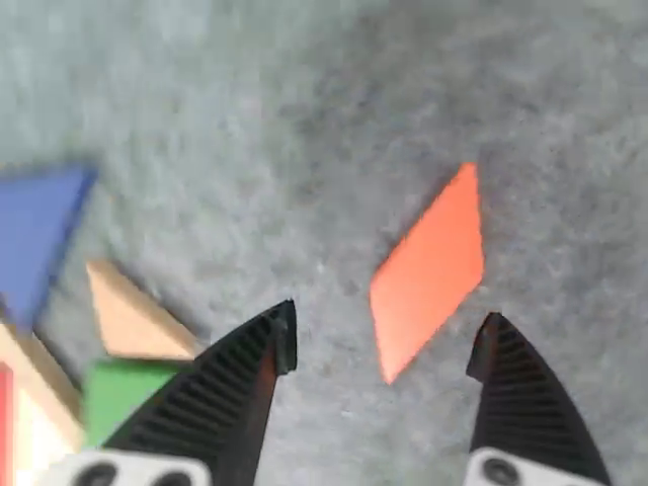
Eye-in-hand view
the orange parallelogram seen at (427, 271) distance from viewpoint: 0.147 meters
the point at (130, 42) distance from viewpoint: 0.142 meters
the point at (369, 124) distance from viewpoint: 0.140 meters
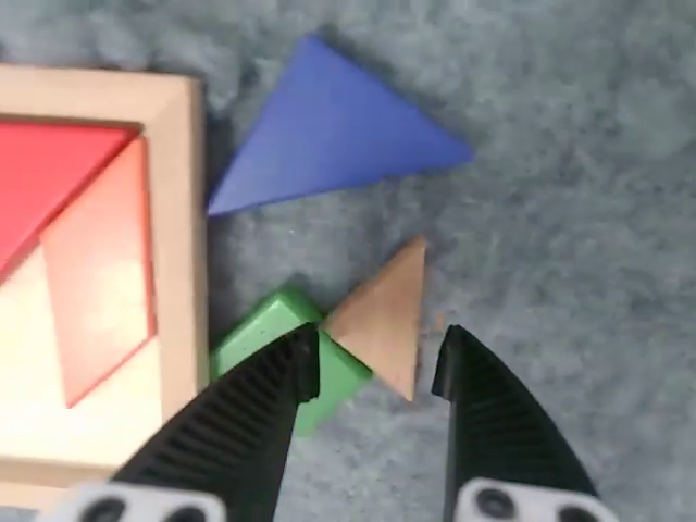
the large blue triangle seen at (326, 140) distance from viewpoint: 0.114 meters
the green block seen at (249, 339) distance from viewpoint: 0.136 meters
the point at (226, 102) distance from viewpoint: 0.118 meters
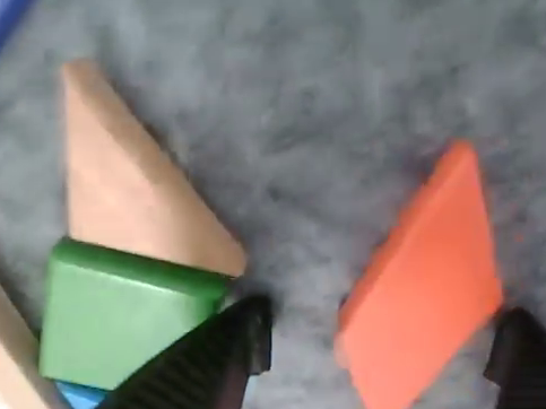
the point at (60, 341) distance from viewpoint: 0.122 meters
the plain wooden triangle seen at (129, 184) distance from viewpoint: 0.104 meters
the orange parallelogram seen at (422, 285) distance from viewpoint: 0.109 meters
